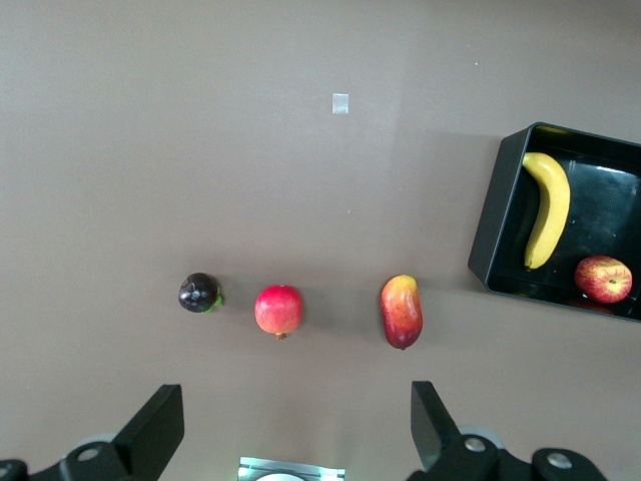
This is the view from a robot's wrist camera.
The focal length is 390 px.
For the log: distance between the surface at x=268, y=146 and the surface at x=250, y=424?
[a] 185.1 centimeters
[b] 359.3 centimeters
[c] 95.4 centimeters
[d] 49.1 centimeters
[d] 49.1 centimeters
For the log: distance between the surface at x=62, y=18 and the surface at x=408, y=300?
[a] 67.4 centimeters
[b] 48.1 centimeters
[a] 67.4 centimeters
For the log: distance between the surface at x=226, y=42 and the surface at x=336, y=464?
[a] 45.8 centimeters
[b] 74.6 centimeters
[b] 74.6 centimeters
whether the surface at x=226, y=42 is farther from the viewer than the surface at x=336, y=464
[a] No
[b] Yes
[a] No
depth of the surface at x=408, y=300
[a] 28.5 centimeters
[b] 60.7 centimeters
[b] 60.7 centimeters
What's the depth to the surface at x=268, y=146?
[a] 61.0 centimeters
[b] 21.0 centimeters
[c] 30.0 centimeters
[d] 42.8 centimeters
[a] 61.0 centimeters
